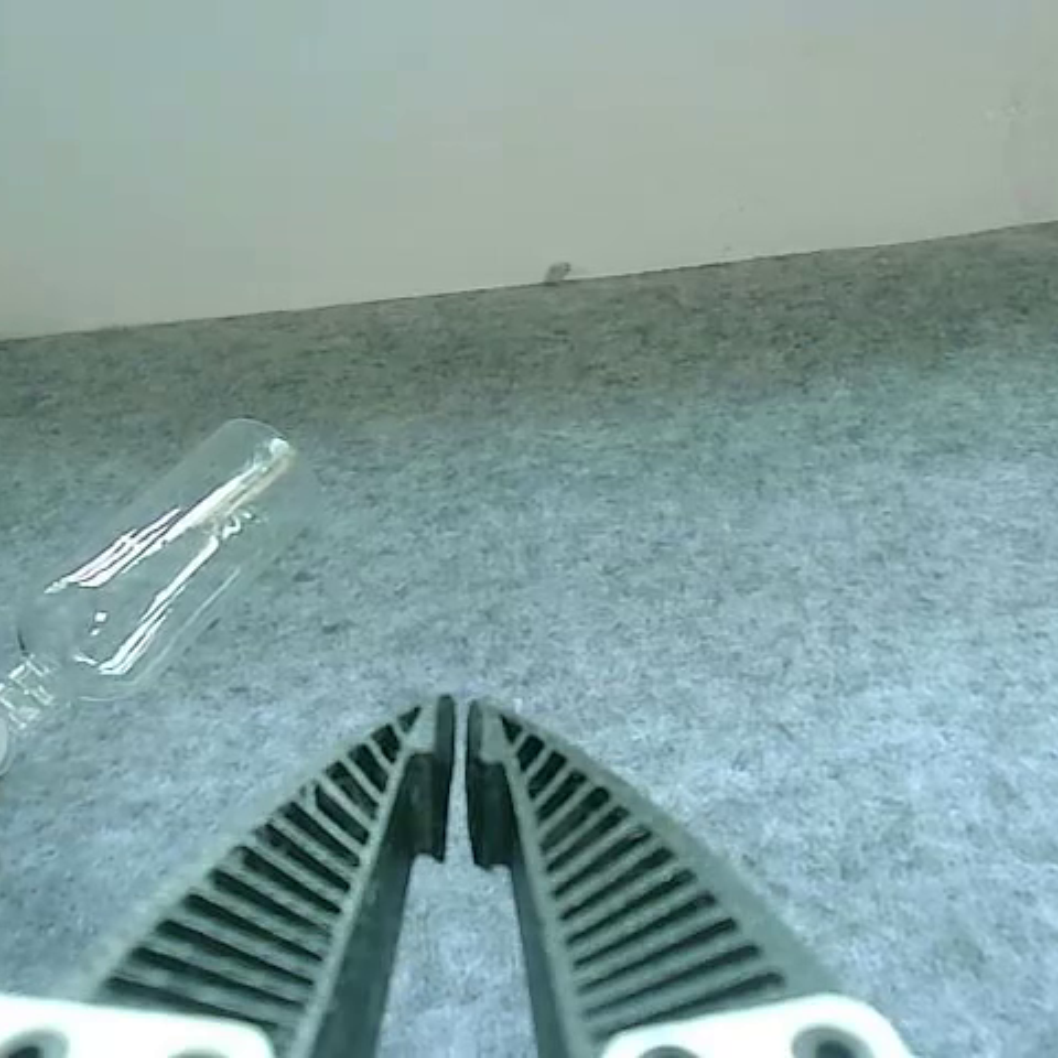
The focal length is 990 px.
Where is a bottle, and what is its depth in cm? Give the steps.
Location: (128, 600)
Endpoints: (9, 720), (288, 441)
Size in pixels = √((288 - 9)² + (720 - 441)²) = 395 px
Physical size ≈ 13.6 cm
Distance = focal length × physical size / size in pixels = 990 × 13.6 / 395 = 34.1 cm
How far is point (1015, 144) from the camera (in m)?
0.411
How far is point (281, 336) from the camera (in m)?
0.433
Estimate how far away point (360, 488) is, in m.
0.344
